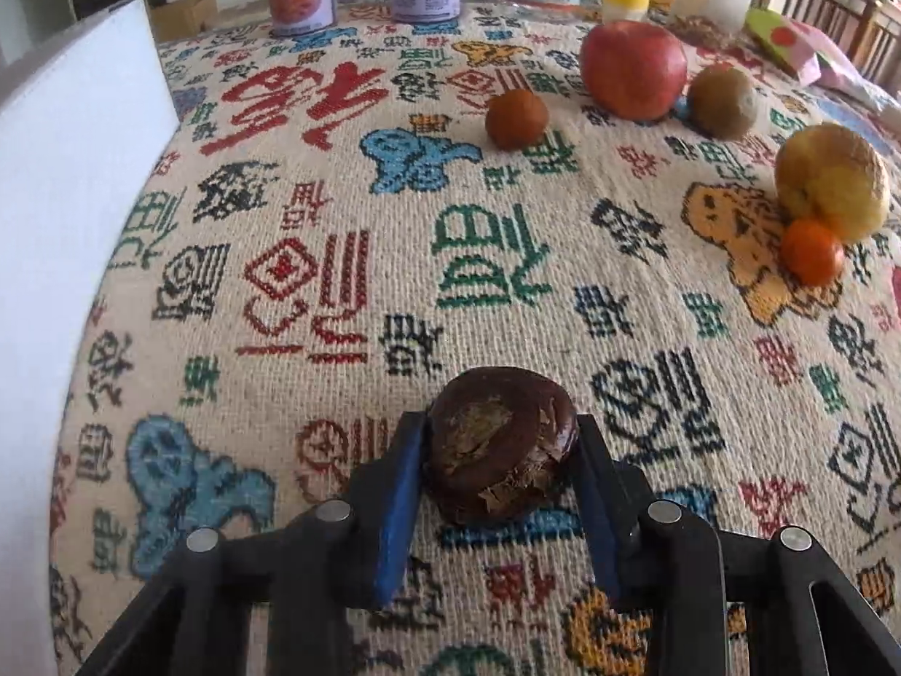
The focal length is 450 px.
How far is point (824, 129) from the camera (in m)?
0.164
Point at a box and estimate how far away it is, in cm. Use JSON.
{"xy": [186, 17], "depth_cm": 159.1}
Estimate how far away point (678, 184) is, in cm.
21.1
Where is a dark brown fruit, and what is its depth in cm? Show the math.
Position in the image: (502, 425)
Edge pixels: (430, 446), (571, 446)
Size in pixels = 571 - 430 = 141 px
Real size: about 3.4 cm
Depth = focal length * real size / size in pixels = 450 * 3.4 / 141 = 10.9 cm
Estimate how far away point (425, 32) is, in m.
0.313
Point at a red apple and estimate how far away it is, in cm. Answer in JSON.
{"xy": [631, 63], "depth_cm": 21.1}
